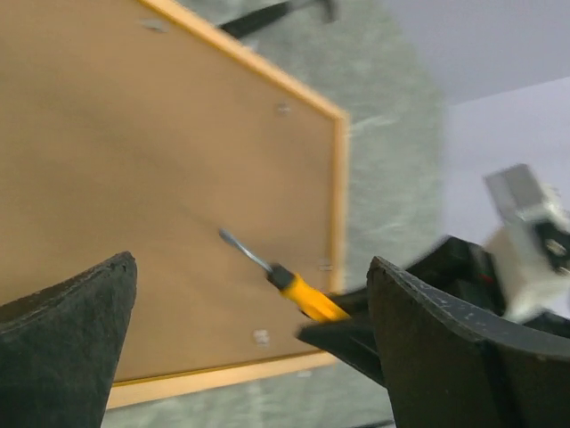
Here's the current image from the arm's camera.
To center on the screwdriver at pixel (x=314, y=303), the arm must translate right.
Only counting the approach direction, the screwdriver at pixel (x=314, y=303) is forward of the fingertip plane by 4 centimetres.
